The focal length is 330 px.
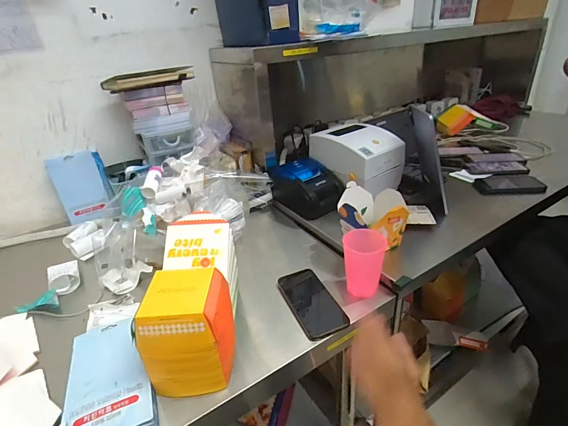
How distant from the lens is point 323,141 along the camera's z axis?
891 mm

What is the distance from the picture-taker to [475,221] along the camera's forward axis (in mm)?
1003

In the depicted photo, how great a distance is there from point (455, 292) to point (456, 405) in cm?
50.3

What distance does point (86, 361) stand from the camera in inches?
20.59

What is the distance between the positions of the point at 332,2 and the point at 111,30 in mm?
631

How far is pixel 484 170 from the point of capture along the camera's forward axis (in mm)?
1011

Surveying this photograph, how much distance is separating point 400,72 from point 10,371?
1677 mm

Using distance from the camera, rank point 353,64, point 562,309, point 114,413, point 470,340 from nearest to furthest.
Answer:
point 114,413 → point 562,309 → point 470,340 → point 353,64

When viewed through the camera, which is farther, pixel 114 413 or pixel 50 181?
pixel 50 181

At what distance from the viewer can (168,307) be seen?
43.2cm

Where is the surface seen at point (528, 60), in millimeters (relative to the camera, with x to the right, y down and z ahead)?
(1049, -655, 1397)

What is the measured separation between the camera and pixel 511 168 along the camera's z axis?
39.49 inches

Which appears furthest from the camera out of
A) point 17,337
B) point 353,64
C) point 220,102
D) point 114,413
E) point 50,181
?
point 353,64

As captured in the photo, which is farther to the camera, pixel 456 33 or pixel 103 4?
pixel 456 33

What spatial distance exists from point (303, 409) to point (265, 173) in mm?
748

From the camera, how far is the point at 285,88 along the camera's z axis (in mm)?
1846

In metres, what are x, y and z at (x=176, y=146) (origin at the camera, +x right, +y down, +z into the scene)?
(-0.296, -0.184, 0.905)

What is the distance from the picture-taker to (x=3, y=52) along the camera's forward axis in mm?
792

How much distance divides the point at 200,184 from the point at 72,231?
0.41 m

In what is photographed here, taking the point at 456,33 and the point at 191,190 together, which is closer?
the point at 191,190

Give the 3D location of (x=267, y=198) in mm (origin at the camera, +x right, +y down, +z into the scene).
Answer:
(-49, -43, 959)

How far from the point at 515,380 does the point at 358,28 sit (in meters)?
1.43

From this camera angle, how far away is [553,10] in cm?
190.4
